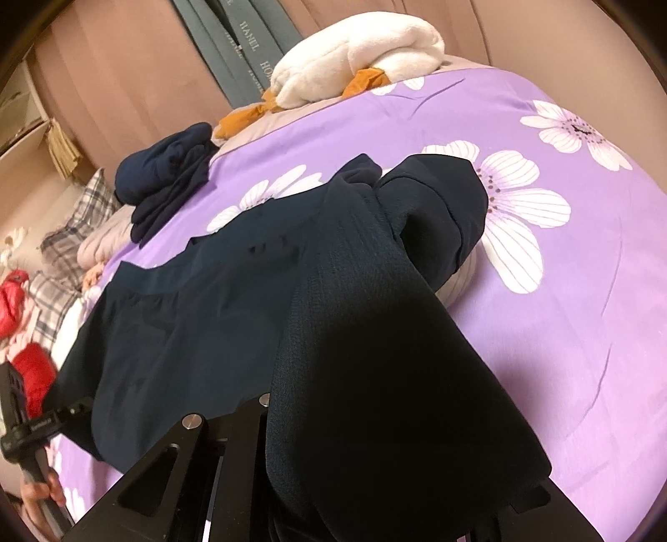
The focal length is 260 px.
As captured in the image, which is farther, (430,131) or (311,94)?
(311,94)

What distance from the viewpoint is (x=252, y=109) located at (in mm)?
718

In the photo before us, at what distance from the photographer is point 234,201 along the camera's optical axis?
1.461 ft

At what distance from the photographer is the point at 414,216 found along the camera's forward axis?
11.4 cm

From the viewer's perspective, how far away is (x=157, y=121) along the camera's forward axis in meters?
0.917

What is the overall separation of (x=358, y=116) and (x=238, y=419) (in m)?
0.537

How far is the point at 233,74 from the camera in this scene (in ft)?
2.734

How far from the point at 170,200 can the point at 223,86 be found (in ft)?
2.755

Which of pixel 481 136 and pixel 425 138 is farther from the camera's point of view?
pixel 425 138

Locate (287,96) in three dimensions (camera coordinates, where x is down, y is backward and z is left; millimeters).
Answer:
(-491, -531, 122)

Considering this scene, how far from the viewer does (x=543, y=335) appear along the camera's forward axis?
125mm

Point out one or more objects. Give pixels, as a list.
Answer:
- white plush toy [358,54]

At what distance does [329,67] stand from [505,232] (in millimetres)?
569

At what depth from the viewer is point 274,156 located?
0.495 m

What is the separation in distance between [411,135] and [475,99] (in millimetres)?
187

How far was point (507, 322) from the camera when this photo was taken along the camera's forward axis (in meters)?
0.143

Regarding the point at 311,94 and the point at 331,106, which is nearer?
the point at 331,106

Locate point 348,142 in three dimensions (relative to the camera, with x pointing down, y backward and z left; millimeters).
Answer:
(-255, -411, -26)
